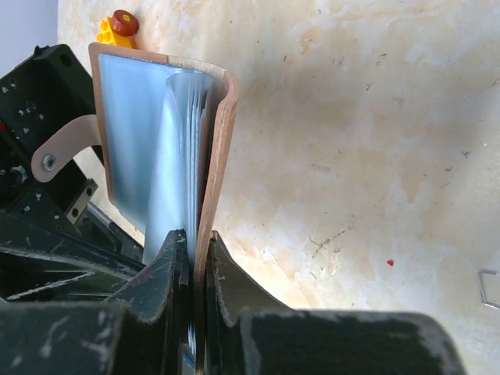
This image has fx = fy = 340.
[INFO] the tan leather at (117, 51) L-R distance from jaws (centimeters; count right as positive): -4.0
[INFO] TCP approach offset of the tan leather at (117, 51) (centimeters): 8.2
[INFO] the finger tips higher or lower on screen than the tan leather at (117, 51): lower
